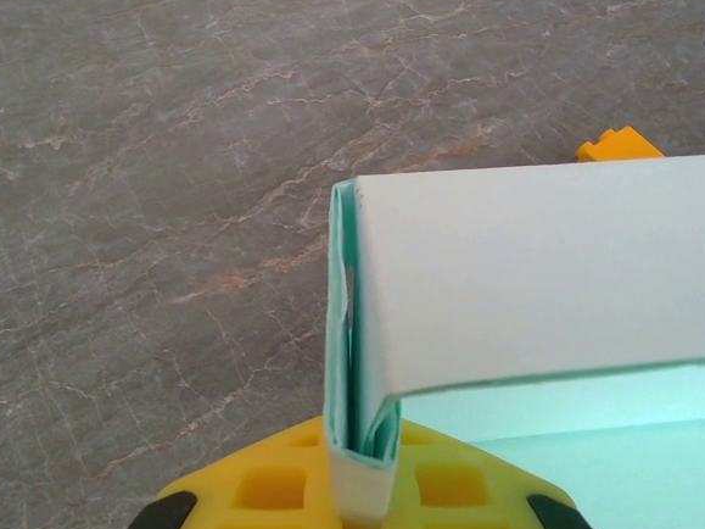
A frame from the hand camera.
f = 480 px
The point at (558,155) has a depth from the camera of 24.8 cm.
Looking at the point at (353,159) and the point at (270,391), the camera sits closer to the point at (270,391).
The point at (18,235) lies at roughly 21.9 cm from the camera.
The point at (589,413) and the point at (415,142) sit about 15.6 cm from each other.
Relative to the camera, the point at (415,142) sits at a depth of 24.9 cm.
